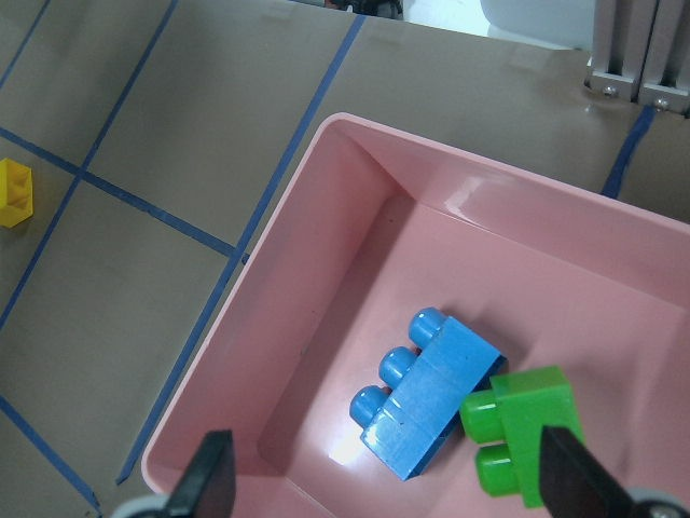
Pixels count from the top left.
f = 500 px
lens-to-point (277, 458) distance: 36.2 cm.
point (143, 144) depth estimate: 50.9 cm.
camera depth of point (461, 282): 34.3 cm.
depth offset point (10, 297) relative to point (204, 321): 10.9 cm.
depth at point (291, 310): 34.4 cm.
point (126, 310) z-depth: 46.2 cm.
